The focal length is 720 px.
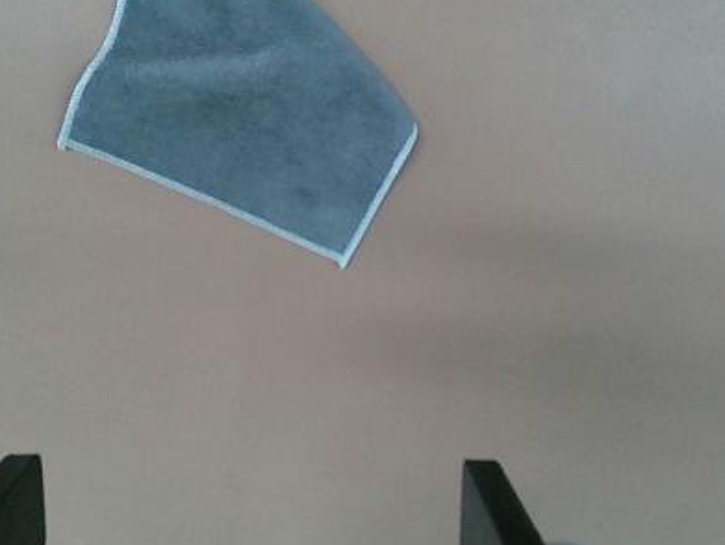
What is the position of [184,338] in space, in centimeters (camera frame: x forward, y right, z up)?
(57.9, -14.5, -5.3)

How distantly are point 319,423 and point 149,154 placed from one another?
0.859 ft

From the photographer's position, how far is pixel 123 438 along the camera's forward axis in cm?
60.3

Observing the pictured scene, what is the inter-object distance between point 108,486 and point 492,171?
0.416 m

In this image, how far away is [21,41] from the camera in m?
0.498

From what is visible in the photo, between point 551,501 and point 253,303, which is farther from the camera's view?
point 551,501

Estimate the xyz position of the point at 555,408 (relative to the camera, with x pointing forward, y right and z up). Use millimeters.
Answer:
(622, 160, -112)

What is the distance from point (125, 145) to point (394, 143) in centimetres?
20.4

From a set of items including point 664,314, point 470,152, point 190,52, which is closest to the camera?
point 190,52

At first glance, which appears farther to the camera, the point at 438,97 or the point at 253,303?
the point at 253,303

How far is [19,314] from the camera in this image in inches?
22.14

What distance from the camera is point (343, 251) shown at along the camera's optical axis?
56.7cm

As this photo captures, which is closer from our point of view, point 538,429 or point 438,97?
point 438,97

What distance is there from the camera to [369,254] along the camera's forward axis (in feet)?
1.866

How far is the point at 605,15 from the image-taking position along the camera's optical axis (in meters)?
0.526

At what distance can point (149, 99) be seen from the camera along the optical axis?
518 mm

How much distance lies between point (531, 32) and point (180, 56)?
0.259 metres

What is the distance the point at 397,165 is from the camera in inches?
21.52

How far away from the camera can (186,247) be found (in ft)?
1.824

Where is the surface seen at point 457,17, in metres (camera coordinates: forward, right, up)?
(0.518, 0.069, 0.187)

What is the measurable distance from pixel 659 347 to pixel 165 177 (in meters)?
0.421

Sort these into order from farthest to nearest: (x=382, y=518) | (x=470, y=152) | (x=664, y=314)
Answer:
(x=382, y=518)
(x=664, y=314)
(x=470, y=152)

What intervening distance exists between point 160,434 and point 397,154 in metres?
0.305
